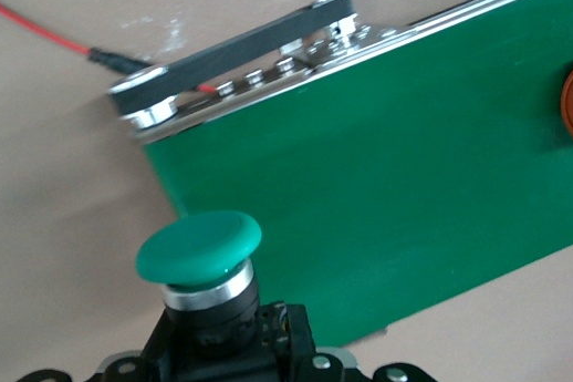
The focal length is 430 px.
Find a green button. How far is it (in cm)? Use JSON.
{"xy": [198, 248], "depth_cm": 13.3}
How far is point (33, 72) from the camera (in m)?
0.228
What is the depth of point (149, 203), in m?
0.266
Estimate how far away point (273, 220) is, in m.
0.210
